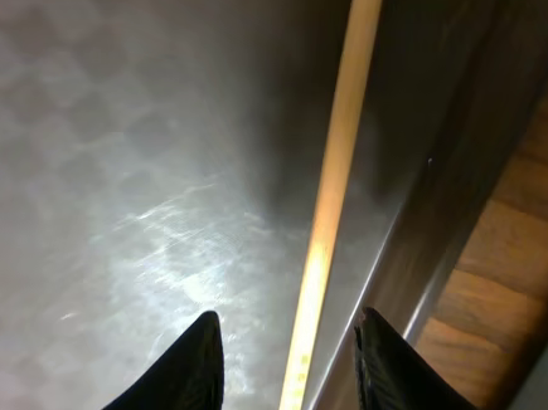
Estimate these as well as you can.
Of the surface at x=129, y=350 and the brown serving tray at x=47, y=135, the more remote from the camera is the surface at x=129, y=350.
Of the surface at x=209, y=159 and the surface at x=446, y=343, the more remote from the camera is the surface at x=446, y=343.
The distance from the brown serving tray at x=47, y=135 to the thin wooden chopstick at x=336, y=160 is eight centimetres.
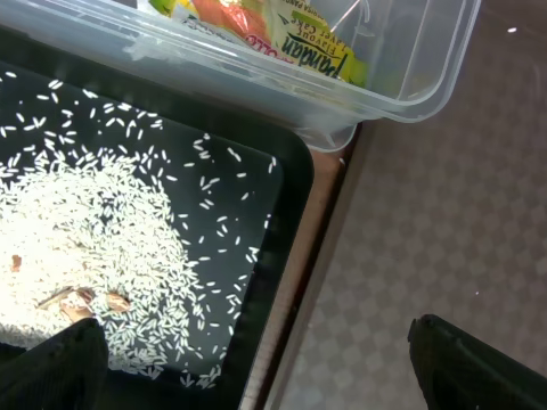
Of the surface at x=538, y=343 and the rice grains at x=60, y=229, the more remote from the camera is the surface at x=538, y=343.
The distance from the surface at x=538, y=343 to the rice grains at x=60, y=229 is thirty-five centimetres.
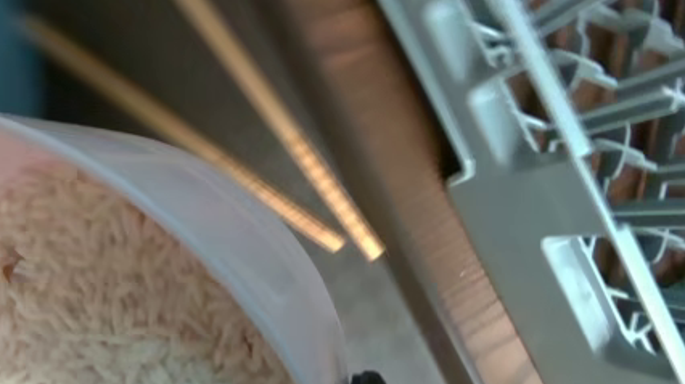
Of the surface at x=278, y=32 and the surface at x=41, y=310, the more remote from the camera is the surface at x=278, y=32.
The distance from the cream bowl at x=110, y=323 to the surface at x=412, y=343 is eighteen centimetres.
